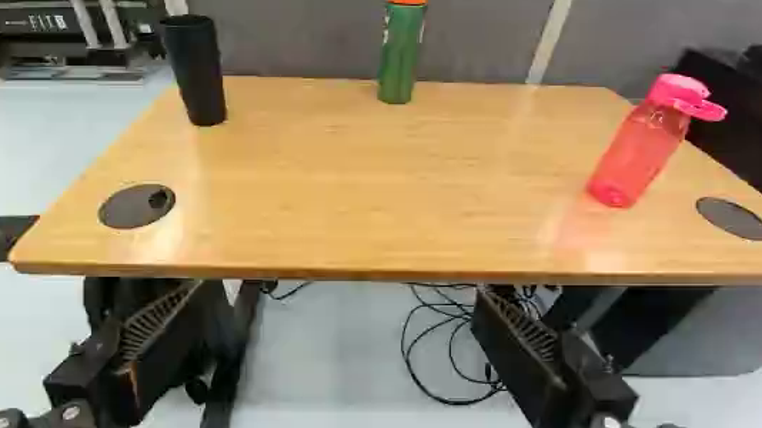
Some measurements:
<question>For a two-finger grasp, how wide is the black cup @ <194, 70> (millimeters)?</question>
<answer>76</answer>
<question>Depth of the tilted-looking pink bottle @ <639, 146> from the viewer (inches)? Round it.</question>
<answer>16</answer>
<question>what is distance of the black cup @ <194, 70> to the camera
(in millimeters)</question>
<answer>537</answer>
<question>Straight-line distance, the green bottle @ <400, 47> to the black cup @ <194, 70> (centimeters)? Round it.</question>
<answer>37</answer>
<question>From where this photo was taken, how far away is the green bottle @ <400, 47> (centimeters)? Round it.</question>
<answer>64</answer>
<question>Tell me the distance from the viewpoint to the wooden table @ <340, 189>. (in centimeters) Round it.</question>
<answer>49</answer>
